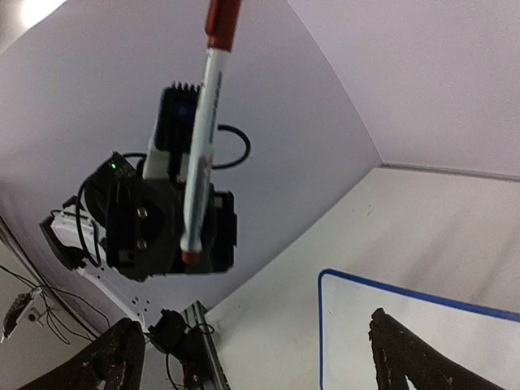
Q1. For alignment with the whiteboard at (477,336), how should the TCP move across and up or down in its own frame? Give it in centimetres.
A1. Right 17.0 cm, down 7.6 cm

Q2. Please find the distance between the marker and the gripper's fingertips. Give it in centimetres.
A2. 12.8 cm

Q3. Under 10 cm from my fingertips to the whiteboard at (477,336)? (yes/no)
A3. No

